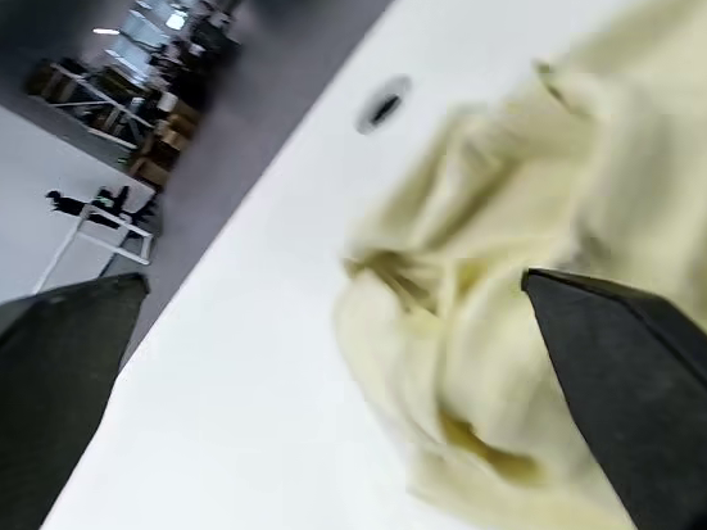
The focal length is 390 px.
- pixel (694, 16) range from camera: 6.9 inches.
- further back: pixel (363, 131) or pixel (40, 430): Pixel (363, 131).
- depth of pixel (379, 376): 7.6 inches.
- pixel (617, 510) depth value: 4.6 inches.
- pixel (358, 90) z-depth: 17.0 inches.
